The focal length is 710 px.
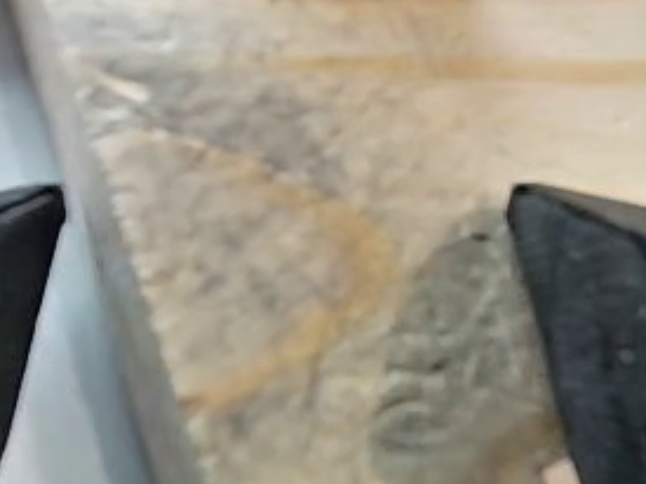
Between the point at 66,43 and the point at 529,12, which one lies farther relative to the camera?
the point at 529,12

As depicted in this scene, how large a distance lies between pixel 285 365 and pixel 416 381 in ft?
0.054

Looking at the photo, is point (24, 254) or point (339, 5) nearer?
point (24, 254)

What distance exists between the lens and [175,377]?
0.268 ft

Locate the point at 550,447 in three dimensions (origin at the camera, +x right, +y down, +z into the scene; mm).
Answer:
(27, 24, 91)

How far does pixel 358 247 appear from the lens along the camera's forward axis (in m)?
0.096

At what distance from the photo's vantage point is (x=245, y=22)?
10.8 cm

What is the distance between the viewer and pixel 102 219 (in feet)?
0.316

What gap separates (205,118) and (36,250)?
0.029 m

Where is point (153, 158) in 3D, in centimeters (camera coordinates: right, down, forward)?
(-2.3, -1.1, 9.4)

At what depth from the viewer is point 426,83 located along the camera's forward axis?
112mm

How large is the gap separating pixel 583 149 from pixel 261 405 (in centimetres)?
6.6

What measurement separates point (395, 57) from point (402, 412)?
55mm

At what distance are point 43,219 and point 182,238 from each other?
0.018 meters

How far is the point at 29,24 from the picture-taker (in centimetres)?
11.5

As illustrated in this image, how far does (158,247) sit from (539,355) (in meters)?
0.050

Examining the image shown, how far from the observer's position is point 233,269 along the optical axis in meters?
0.090

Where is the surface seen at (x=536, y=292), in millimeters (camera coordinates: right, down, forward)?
(27, 6, 95)

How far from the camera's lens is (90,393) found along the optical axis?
0.106m

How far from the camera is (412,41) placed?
0.115m
